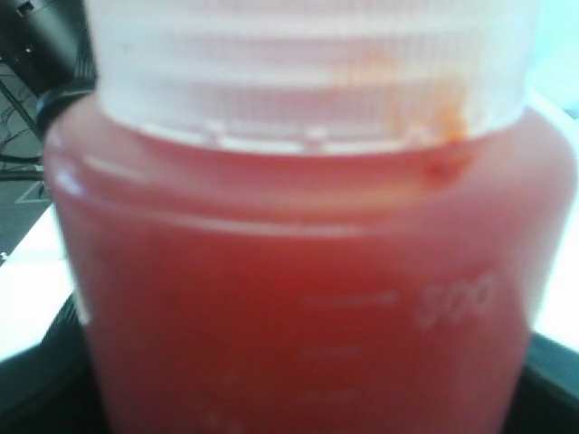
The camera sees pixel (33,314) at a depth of 39 centimetres.
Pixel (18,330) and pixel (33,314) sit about 2 centimetres from each other.
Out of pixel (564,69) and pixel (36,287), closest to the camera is pixel (36,287).
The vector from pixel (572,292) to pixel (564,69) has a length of 42 centimetres.
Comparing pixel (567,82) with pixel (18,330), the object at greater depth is pixel (567,82).
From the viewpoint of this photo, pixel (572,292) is 36 centimetres away.
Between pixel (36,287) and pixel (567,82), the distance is 72 centimetres.
